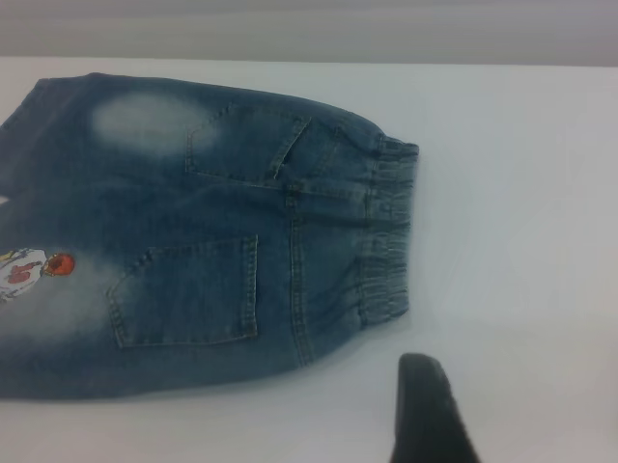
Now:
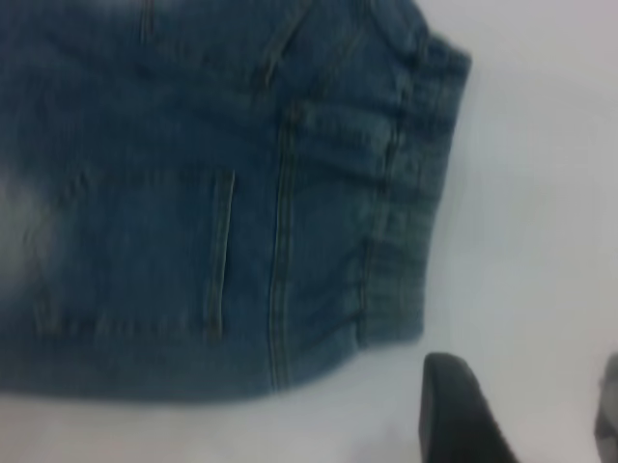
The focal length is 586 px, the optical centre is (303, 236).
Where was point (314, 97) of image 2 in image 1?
[309, 183]
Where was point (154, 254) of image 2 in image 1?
[203, 290]
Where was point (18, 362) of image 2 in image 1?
[106, 376]
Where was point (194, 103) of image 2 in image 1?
[225, 199]
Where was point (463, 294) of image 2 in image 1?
[440, 284]
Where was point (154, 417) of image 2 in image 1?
[211, 403]
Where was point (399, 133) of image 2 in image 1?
[373, 193]
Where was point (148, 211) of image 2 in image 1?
[197, 265]
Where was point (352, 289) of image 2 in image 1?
[353, 290]
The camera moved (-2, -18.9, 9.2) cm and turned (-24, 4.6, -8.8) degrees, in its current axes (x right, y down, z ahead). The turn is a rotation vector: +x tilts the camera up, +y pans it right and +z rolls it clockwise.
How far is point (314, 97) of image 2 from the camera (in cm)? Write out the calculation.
Same point in image 1: (309, 183)
Lens distortion: small
Without the rotation = (309, 183) rotated by (24, -4.6, 8.8) degrees = (289, -93)
Parallax in y = -93 − 97 = -190 px
Pixels from centre = -93 − 236 = -329 px
Depth = (focal length × move down − pixels from centre × move ahead) / parallax = (586 × (-18.9) − (-329) × 9.2) / (-190) = (-11075.4 − (-3026.8)) / (-190) = -8048.6 / (-190) = 42.4 cm
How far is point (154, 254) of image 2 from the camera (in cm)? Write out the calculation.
Same point in image 1: (203, 290)
Lens distortion: small
Without the rotation = (203, 290) rotated by (24, -4.6, 8.8) degrees = (158, 15)
Parallax in y = 15 − 254 = -239 px
Pixels from centre = 15 − 236 = -221 px
Depth = (focal length × move down − pixels from centre × move ahead) / parallax = (586 × (-18.9) − (-221) × 9.2) / (-239) = (-11075.4 − (-2033.2)) / (-239) = -9042.2 / (-239) = 37.8 cm
